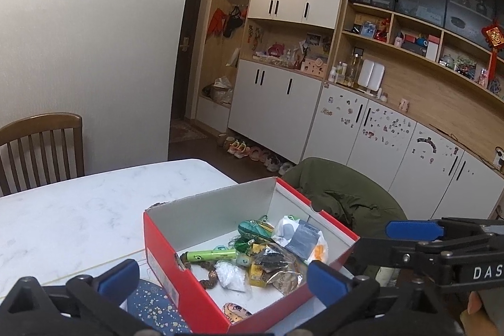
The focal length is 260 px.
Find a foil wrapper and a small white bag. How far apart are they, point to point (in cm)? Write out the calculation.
Foil wrapper: pixel (275, 263), depth ≈ 38.3 cm
Small white bag: pixel (232, 275), depth ≈ 39.3 cm
Offset across the image ≈ 6.9 cm
Depth offset = 39.3 − 38.3 = 1.0 cm
Straight-line distance = √(offset across the image² + depth offset²) = √(6.9² + 1.0²) = 7.0 cm
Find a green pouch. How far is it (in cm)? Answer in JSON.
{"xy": [254, 229], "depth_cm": 46.2}
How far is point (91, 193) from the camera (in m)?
0.535
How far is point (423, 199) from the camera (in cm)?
143.3
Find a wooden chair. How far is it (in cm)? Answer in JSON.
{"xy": [40, 149], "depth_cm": 92.9}
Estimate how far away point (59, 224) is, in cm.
43.8
